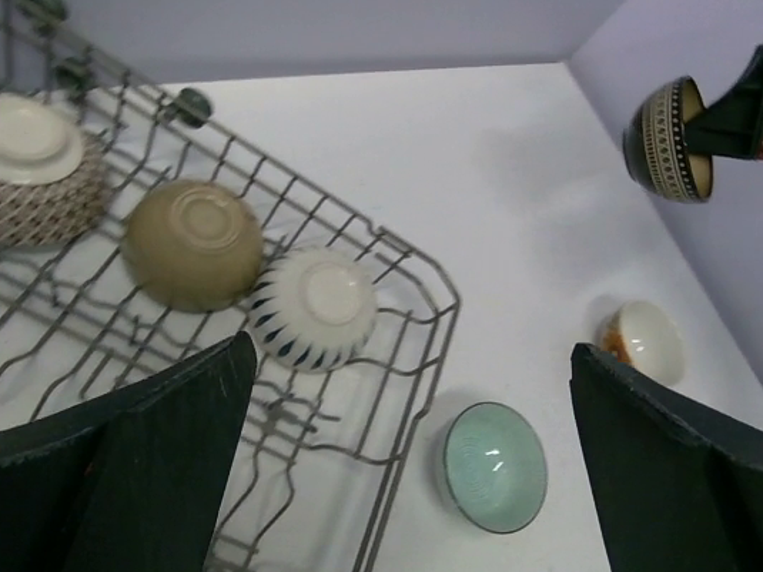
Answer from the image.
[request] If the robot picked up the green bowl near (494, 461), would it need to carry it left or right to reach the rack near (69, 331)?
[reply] left
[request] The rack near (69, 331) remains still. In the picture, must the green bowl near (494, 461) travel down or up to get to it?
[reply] up
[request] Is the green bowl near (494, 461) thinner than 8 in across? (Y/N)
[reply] Y
